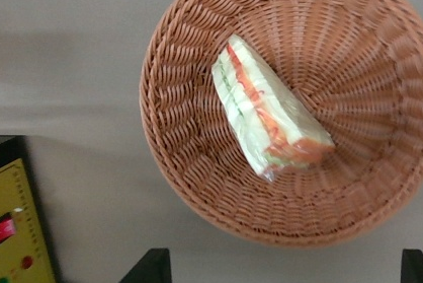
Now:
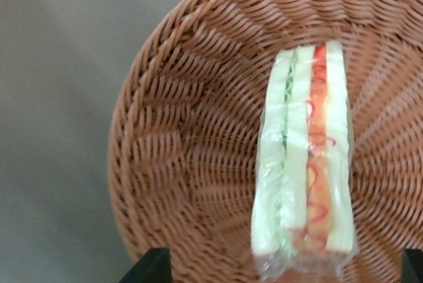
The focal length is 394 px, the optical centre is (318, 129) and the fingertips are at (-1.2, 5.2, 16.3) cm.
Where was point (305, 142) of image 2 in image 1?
[250, 104]
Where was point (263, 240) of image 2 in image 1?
[258, 165]
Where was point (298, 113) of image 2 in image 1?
[237, 91]
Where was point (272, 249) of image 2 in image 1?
[265, 166]
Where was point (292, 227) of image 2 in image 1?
[264, 148]
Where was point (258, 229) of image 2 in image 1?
[252, 161]
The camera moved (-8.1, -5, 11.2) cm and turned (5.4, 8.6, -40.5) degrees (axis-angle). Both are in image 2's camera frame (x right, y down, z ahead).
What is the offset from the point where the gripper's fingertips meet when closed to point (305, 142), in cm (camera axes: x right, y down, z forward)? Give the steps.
Same point in image 1: (250, 104)
Lens distortion: small
Without the rotation = (250, 104) rotated by (-5.4, -8.6, 40.5) degrees = (214, 78)
Shift in x = 214 - 305 = -91 px
Pixels from centre = 214 - 318 = -104 px
Depth = (focal length * move right - pixels from centre * move ahead) / shift = (394 * (-8.1) - (-104) * 11.2) / (-91) = (-3191.4 - (-1164.8)) / (-91) = -2026.6 / (-91) = 22.3 cm
Right of the camera = (x - centre x) * depth / focal length = (305 - 318) * 22.3 / 394 = -0.7 cm
Down from the camera = (y - centre y) * depth / focal length = (142 - 129) * 22.3 / 394 = 0.7 cm
Offset = (right, down, depth) - fingertips = (-0.7, 0.7, 22.3) - (-1.2, 5.2, 16.3) = (0.5, -4.5, 6.0) cm
Between the fingers? no
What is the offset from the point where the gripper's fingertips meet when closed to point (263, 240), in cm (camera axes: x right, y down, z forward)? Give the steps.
Same point in image 1: (258, 165)
Lens distortion: small
Without the rotation = (258, 165) rotated by (-5.4, -8.6, 40.5) degrees = (177, 131)
Shift in y = 131 - 240 = -109 px
Pixels from centre = 131 - 129 = 2 px
Depth = (focal length * move down - pixels from centre * move ahead) / shift = (394 * (-5) - 2 * 11.2) / (-109) = (-1970 - 22.4) / (-109) = -1992.4 / (-109) = 18.3 cm
Right of the camera = (x - centre x) * depth / focal length = (263 - 318) * 18.3 / 394 = -2.6 cm
Down from the camera = (y - centre y) * depth / focal length = (240 - 129) * 18.3 / 394 = 5.2 cm
Offset = (right, down, depth) - fingertips = (-2.6, 5.2, 18.3) - (-1.2, 5.2, 16.3) = (-1.4, 0.0, 2.0) cm
Between the fingers? no
